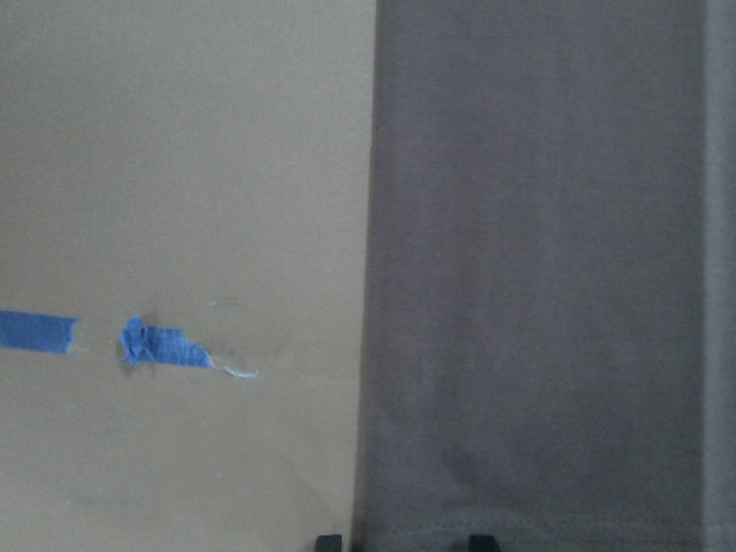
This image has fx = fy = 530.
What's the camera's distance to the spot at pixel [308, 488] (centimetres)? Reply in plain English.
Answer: I'd say 15.5 centimeters.
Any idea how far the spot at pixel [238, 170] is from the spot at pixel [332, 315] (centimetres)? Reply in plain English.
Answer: Straight line: 5.1 centimeters.
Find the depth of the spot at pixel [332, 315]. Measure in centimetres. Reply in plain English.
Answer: It's about 15.8 centimeters away.
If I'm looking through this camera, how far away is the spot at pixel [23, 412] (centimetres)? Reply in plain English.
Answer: Looks like 14.8 centimeters.
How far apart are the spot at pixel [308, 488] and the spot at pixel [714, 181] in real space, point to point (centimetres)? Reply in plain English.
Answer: Roughly 15.9 centimeters in a straight line.
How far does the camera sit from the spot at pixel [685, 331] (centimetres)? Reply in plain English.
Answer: 16.8 centimeters.
